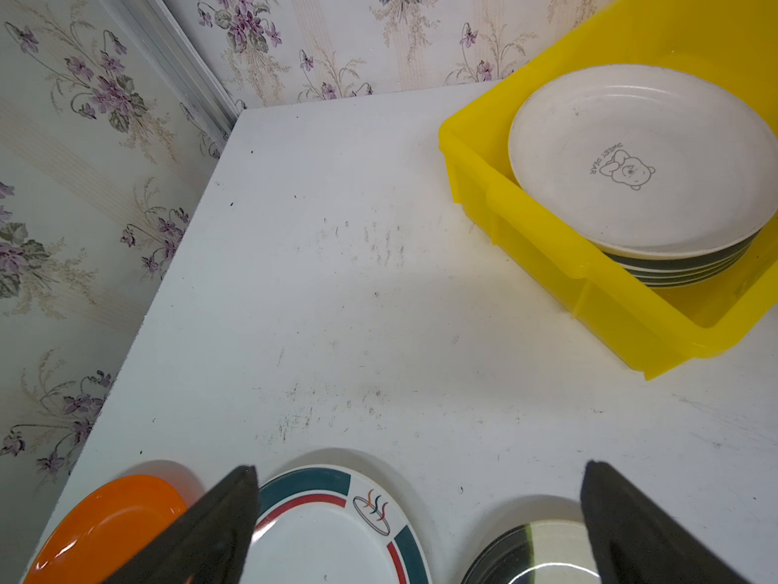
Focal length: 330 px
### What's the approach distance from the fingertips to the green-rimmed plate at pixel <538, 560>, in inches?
Around 2.5 in.

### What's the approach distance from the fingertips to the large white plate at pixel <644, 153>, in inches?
Around 9.5 in.

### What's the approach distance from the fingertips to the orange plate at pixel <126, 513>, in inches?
Around 4.6 in.

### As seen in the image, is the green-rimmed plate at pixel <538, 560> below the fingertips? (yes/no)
Yes.

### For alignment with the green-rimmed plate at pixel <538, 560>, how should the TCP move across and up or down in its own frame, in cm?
8.0 cm right, 16.3 cm down.

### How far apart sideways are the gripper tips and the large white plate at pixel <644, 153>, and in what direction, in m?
0.194 m right.

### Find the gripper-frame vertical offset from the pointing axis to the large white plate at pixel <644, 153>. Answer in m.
0.059 m up.

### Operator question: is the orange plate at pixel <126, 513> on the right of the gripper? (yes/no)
No.

